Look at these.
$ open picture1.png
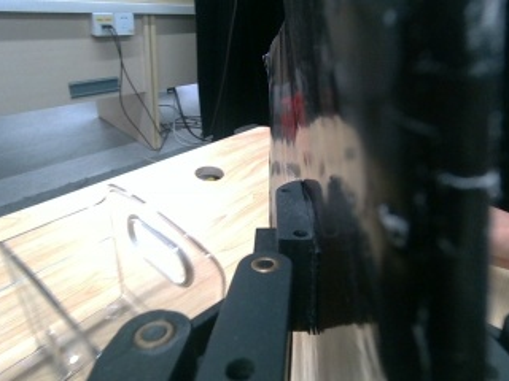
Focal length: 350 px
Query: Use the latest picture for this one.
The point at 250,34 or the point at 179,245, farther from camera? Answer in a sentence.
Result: That's the point at 250,34.
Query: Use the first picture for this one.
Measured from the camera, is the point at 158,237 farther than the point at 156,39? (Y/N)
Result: N.
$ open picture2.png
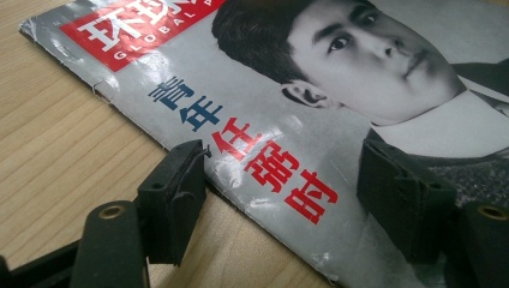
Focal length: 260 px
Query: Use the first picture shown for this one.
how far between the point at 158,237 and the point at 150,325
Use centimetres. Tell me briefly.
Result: Straight line: 20.7 centimeters.
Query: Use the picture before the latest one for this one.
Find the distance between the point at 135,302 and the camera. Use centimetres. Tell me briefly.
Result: 35.1 centimeters or so.
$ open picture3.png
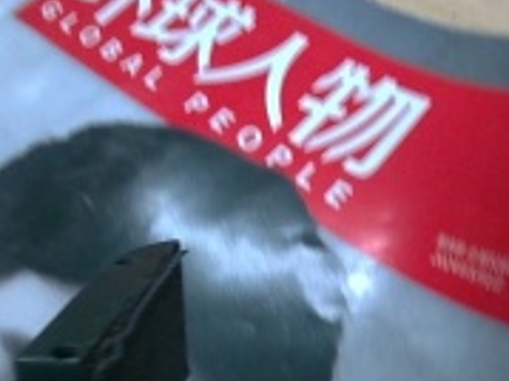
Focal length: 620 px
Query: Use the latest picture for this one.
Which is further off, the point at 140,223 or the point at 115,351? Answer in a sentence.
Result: That's the point at 140,223.
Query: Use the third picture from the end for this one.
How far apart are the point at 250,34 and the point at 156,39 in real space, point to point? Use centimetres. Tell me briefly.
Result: Around 43.9 centimeters.
